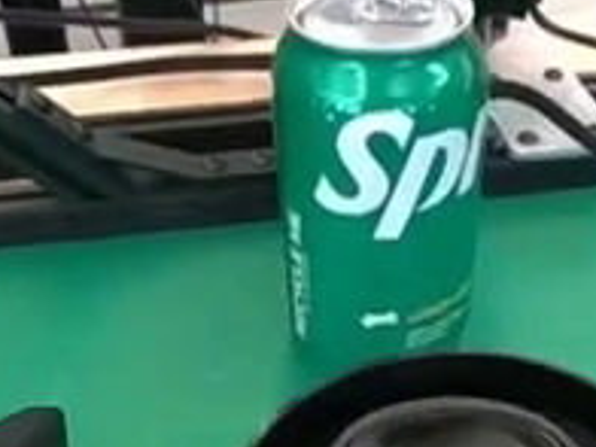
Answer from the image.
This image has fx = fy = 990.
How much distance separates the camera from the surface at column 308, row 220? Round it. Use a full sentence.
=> Along the camera's viewing axis, the surface at column 308, row 220 is 30 cm out.
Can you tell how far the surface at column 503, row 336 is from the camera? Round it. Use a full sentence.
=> Seen from the camera, the surface at column 503, row 336 lies at a depth of 35 cm.
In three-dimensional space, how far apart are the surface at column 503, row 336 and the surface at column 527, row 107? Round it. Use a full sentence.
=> As the crow flies, the surface at column 503, row 336 to the surface at column 527, row 107 is 13 cm.
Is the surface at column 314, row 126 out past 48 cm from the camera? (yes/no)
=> no
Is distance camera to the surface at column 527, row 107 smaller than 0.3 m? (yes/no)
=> no
